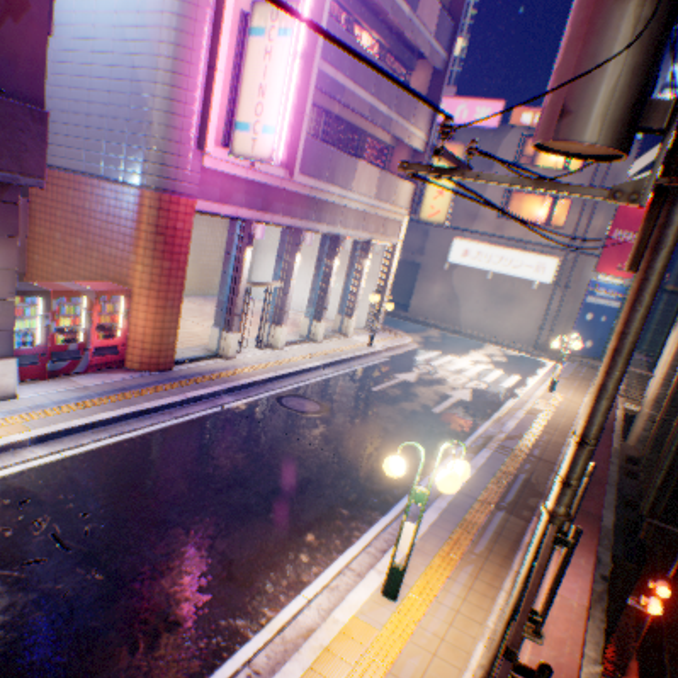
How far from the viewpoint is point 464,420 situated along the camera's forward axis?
55.1 feet

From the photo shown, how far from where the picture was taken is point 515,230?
33736mm

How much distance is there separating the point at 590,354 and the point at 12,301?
31.9 m

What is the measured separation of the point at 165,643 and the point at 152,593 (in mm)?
833

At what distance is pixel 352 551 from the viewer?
27.6 ft

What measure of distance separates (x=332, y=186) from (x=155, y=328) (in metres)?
8.53

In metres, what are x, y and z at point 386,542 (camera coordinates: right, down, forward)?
(0.77, 3.44, 8.89)

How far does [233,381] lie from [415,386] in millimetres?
7334

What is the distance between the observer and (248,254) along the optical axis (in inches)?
644

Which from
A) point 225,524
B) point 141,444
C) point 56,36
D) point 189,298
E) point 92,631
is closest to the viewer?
point 92,631

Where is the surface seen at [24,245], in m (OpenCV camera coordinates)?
(-8.99, -2.62, 15.06)

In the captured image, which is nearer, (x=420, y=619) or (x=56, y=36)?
(x=420, y=619)

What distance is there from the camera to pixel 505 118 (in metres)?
60.4

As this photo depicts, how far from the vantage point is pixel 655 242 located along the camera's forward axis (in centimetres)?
490

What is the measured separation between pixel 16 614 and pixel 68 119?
12460 mm

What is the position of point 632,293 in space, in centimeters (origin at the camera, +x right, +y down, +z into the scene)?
(249, -36, 499)

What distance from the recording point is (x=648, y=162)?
31.7 m

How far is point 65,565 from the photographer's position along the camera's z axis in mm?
6498

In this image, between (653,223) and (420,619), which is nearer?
(653,223)

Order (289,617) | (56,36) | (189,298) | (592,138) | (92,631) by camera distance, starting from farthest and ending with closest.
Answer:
(189,298), (56,36), (289,617), (92,631), (592,138)

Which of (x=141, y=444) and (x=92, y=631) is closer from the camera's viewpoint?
(x=92, y=631)

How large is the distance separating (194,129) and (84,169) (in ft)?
10.6

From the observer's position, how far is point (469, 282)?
35.1 m
